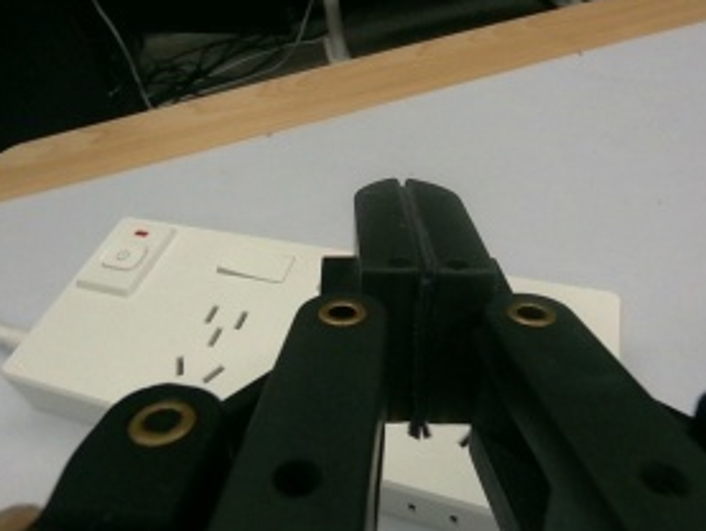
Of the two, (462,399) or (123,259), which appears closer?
(462,399)

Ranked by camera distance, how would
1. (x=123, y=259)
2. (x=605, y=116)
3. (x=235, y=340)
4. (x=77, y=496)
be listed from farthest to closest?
(x=605, y=116) → (x=123, y=259) → (x=235, y=340) → (x=77, y=496)

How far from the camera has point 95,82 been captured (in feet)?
4.612

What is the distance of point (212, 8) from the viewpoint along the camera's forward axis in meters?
1.902

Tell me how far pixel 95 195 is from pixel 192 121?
10.7 centimetres

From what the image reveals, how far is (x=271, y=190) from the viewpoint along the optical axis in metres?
0.301

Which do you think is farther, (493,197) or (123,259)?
(493,197)

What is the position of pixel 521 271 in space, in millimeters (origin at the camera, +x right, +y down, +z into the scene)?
(73, 3, 239)

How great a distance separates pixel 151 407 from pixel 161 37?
2360mm

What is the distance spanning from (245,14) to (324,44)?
30.5 centimetres

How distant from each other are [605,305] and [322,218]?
0.141 metres

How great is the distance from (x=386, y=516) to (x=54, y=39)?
146.6 cm

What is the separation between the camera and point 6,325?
260mm

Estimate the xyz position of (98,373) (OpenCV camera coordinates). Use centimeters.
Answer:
(-9.2, 3.9, 20.2)

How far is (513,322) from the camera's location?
0.251 ft

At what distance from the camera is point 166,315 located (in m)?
0.216

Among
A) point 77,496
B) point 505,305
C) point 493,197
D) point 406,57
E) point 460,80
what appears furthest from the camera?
point 406,57

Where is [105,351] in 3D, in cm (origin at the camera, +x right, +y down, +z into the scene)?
(-9.2, 3.2, 20.8)

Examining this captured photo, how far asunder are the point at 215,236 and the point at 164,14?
6.476 ft

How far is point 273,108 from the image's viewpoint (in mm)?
394

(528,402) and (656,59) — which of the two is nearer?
(528,402)

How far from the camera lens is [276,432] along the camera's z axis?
5.8cm

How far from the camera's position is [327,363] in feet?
0.224
